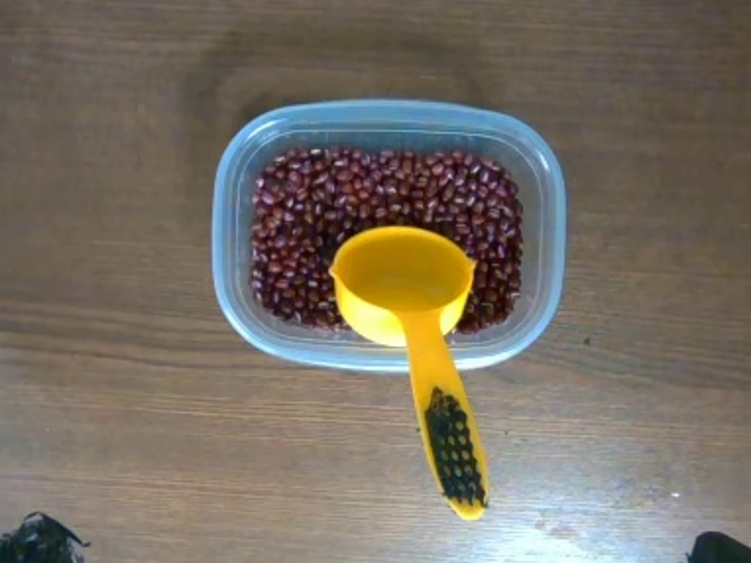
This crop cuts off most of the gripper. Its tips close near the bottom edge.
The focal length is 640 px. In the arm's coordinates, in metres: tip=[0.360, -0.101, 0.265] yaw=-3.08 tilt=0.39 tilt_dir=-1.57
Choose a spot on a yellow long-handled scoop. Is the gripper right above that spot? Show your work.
Yellow long-handled scoop: pixel (407, 290)
Where the gripper would land: (374, 368)
Gap right in the picture: about 0.015 m
Gap up in the picture: about 0.044 m
Picture right, in the arm's axes = (cos(yaw), sin(yaw)) = (cos(-3.08), sin(-3.08)) = (-0.998, -0.062)
Picture up, in the arm's axes = (-sin(yaw), cos(yaw)) = (0.062, -0.998)
Move = gap right * picture right + gap up * picture up = 0.015 * (-0.998, -0.062) + 0.044 * (0.062, -0.998) = (-0.012, -0.045) m
Goal = tip + move = (0.360, -0.101) + (-0.012, -0.045) = (0.348, -0.146) m
Length of the move = sqrt((-0.012)^2 + (-0.045)^2) = 0.047 m
Lined up (within 0.02 m)? 0.047 >= 0.02, so no
